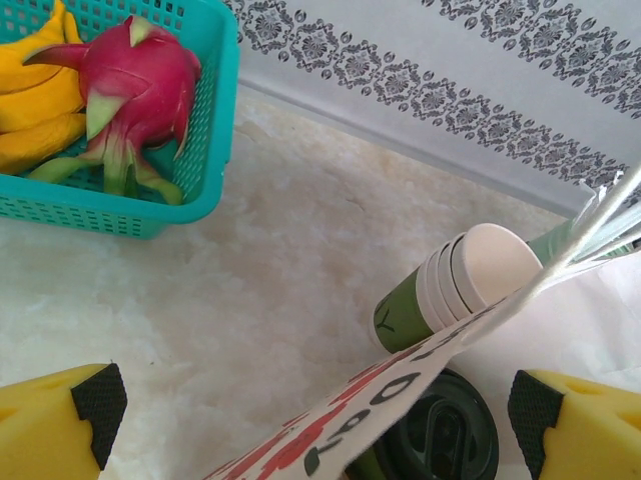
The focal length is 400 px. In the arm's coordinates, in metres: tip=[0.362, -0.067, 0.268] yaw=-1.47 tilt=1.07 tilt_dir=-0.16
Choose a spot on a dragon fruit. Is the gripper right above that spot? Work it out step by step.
Dragon fruit: pixel (138, 77)
Spot straight below the gripper: (167, 453)
Offset right in the picture ≈ -0.087 m
Offset up in the picture ≈ 0.260 m
Picture right, in the arm's axes = (cos(yaw), sin(yaw)) = (cos(-1.47), sin(-1.47)) = (0.101, -0.995)
Picture up, in the arm's axes = (-sin(yaw), cos(yaw)) = (0.995, 0.101)
Move = offset right × picture right + offset up × picture up = -0.087 × (0.101, -0.995) + 0.260 × (0.995, 0.101) = (0.250, 0.113) m
Goal = tip + move = (0.362, -0.067) + (0.250, 0.113) = (0.612, 0.046) m
Length of the move = √(0.250² + 0.113²) = 0.274 m
Lined up (within 0.02 m)? 0.274 ≥ 0.02, so no
